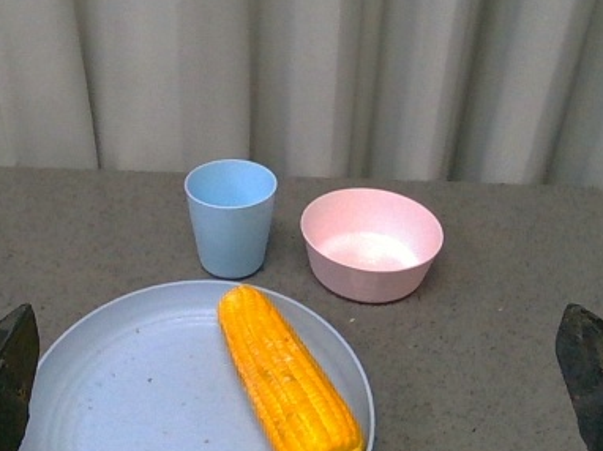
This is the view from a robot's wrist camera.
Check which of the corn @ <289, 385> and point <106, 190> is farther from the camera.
point <106, 190>
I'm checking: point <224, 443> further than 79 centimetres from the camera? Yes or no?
no
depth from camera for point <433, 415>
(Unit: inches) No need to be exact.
around 17 inches
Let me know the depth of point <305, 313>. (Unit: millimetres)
around 474 millimetres
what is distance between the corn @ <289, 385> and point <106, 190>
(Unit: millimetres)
around 360 millimetres
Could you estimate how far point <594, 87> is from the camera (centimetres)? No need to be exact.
around 69 centimetres
